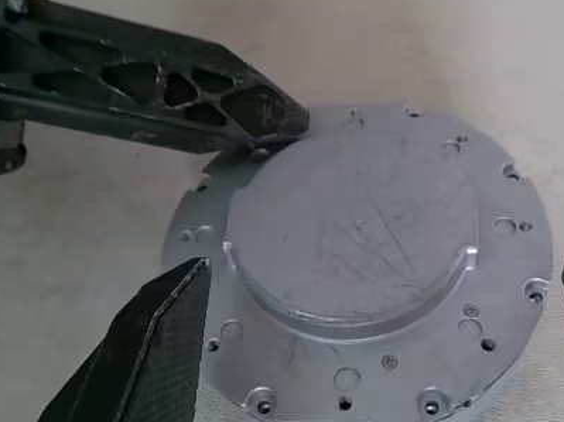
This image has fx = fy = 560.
How far apart, point to point, are the lid near (x=368, y=240) and pixel (x=274, y=140)? I need it in centimeters. Roughly is fine. In the real scene, the lid near (x=368, y=240) and pixel (x=274, y=140) are separated by 4 cm, point to point.
How much distance separates the camera from pixel (x=486, y=196)? I need it in centimeters. Roughly is fine. The depth of pixel (x=486, y=196) is 12 cm.
Is it the lid near (x=368, y=240) or pixel (x=142, y=346) that's farther from the camera? Of the lid near (x=368, y=240) and pixel (x=142, y=346), the more distant from the viewpoint is the lid near (x=368, y=240).
What's the depth of pixel (x=516, y=315) in this frame? I need it in centimeters. Roughly is fine. The camera's distance to pixel (x=516, y=315) comes out to 11 cm.
What depth would a depth sensor at the camera report for pixel (x=409, y=314)? I need it in centimeters. Roughly is fine. The distance between the lens and pixel (x=409, y=314) is 10 cm.
What's the camera's distance to pixel (x=274, y=140)? I need it in centimeters. Roughly is fine. Seen from the camera, pixel (x=274, y=140) lies at a depth of 14 cm.
Need depth of pixel (x=383, y=222) from the camera. I need it in centimeters. Roughly is fine. Pixel (x=383, y=222) has a depth from the camera of 11 cm.
What is the distance between the camera and pixel (x=283, y=232)? I need it in centimeters. Roughly is fine. From where the picture was taken, pixel (x=283, y=232) is about 11 cm away.
